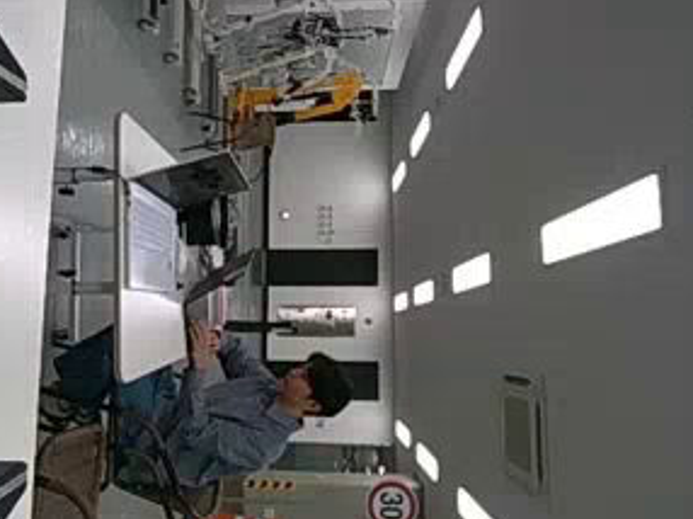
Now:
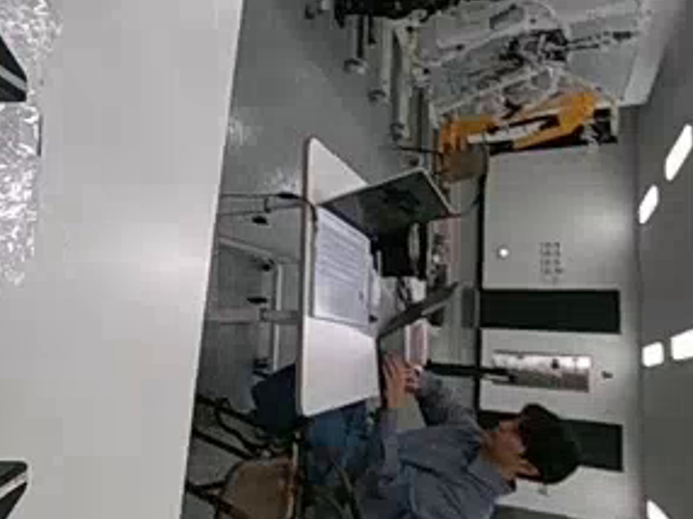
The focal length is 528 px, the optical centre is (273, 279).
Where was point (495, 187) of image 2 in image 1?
[279, 156]
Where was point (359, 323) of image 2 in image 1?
[168, 291]
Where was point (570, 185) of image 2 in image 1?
[341, 157]
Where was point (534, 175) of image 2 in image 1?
[311, 146]
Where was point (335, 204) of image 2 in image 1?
[146, 180]
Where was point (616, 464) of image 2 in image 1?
[374, 394]
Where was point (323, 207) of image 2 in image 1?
[135, 182]
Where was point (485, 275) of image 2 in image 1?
[271, 236]
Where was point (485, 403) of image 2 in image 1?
[272, 354]
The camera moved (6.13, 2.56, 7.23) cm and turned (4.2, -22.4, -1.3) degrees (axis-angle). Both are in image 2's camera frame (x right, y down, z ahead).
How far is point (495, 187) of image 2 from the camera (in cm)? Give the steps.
In image 1: (279, 156)
Lens distortion: small
With the camera's turn undone = (279, 156) rotated by (-4.2, 22.4, 1.3) degrees = (499, 190)
Shift in x = 499 - 495 = 4 px, too small to triangulate
Estimated depth ≈ 715.2 cm
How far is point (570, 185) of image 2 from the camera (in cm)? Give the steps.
In image 1: (341, 157)
Lens distortion: small
With the camera's turn undone = (341, 157) rotated by (-4.2, 22.4, 1.3) degrees = (575, 188)
Shift in x = 575 - 570 = 5 px, too small to triangulate
Estimated depth ≈ 679.7 cm
